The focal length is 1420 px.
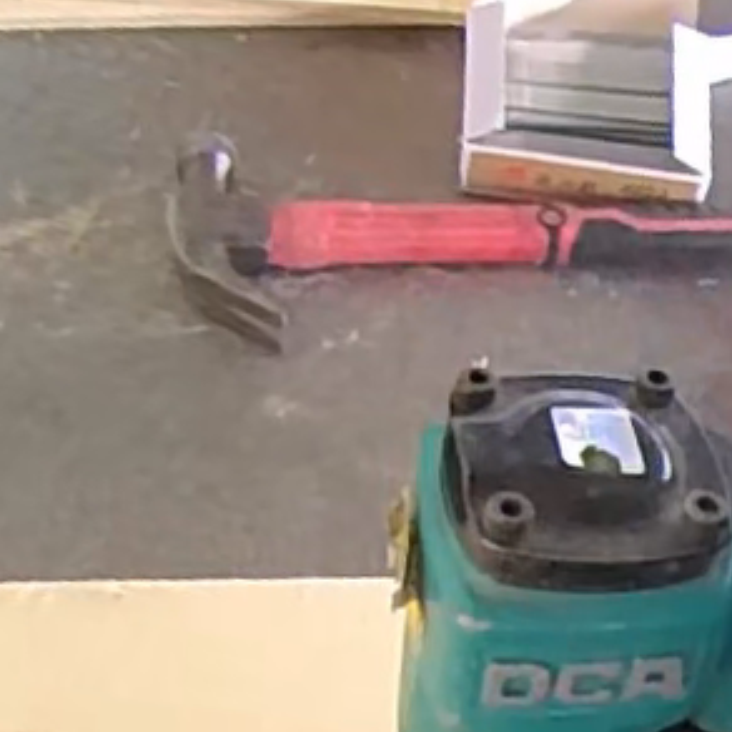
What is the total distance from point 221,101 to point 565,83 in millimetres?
184

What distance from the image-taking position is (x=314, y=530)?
1.928 feet

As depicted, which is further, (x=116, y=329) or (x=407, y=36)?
(x=407, y=36)

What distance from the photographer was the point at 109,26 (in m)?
0.815

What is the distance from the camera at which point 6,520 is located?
596 mm

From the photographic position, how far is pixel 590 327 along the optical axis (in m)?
0.662

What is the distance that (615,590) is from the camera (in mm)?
251

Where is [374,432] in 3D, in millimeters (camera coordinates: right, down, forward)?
(4, 29, 621)

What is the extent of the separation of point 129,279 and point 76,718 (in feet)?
1.039

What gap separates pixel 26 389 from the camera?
2.104 feet

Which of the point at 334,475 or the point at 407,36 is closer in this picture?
the point at 334,475

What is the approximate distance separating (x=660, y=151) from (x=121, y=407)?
0.976 ft

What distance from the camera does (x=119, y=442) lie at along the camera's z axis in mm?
623

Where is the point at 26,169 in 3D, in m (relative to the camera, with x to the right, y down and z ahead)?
(-0.171, -0.100, 0.736)

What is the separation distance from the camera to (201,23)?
2.657 feet

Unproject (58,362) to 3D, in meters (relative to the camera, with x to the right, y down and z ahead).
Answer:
(-0.137, -0.002, 0.650)

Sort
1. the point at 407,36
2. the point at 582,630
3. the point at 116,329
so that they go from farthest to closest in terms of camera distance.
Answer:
the point at 407,36 > the point at 116,329 > the point at 582,630

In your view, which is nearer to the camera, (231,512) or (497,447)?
(497,447)

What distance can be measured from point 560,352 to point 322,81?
228mm

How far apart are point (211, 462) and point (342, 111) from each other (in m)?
0.234

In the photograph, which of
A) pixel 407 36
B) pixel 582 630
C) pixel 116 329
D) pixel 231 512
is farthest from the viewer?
pixel 407 36

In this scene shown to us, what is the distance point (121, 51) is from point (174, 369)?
238mm

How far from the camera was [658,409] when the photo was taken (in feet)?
0.908
